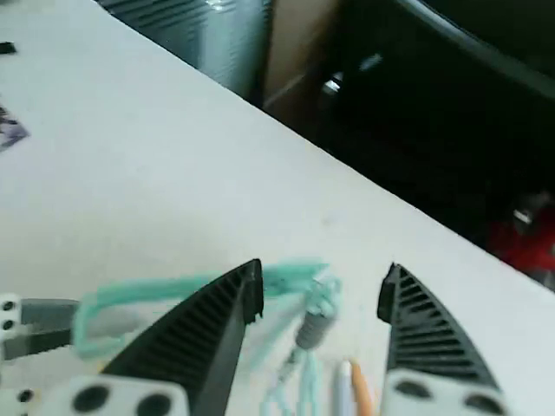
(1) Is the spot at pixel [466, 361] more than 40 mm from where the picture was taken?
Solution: Yes.
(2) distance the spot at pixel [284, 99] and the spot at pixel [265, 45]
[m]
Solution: Approx. 0.235 m.
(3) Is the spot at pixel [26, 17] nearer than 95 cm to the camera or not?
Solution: Yes.
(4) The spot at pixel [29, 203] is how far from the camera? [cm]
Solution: Approx. 41.0 cm.
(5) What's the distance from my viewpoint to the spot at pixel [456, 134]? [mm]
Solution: Approx. 615 mm.
